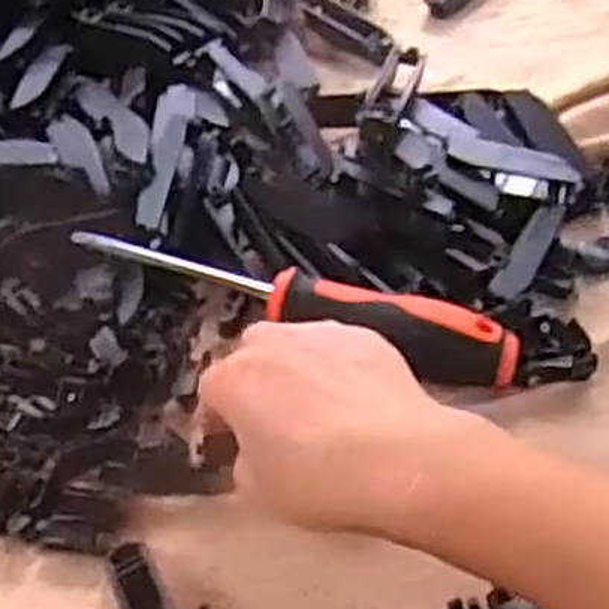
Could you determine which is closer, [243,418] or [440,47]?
[243,418]

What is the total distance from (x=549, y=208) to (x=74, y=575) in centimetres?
26.2

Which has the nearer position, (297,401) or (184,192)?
(297,401)

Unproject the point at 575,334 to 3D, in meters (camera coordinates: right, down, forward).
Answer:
(0.118, 0.013, 0.411)

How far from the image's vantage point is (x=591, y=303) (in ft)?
1.43

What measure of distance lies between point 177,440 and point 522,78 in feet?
0.94

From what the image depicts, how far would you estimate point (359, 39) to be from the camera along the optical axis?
1.872ft

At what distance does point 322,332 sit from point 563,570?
12.1 cm

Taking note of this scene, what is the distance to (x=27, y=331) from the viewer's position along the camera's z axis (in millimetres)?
444

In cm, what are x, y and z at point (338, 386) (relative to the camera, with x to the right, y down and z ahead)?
(1.2, 2.8, 32.1)

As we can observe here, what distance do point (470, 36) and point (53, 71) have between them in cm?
24.4

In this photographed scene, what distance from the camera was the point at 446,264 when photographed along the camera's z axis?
43.5 cm

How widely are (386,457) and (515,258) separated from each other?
0.17 metres

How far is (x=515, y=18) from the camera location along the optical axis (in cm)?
57.5

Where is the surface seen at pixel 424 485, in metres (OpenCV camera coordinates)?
(0.037, 0.055, 0.291)

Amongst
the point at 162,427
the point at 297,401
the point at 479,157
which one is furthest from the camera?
the point at 479,157

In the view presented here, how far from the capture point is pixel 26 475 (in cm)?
39.7

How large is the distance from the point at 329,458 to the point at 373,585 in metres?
0.09

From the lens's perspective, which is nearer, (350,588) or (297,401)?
(297,401)

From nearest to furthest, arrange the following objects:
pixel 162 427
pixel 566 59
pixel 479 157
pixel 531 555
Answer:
pixel 531 555 < pixel 162 427 < pixel 479 157 < pixel 566 59

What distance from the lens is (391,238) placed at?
447 millimetres

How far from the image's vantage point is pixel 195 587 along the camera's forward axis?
0.37 meters

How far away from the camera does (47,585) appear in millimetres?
380
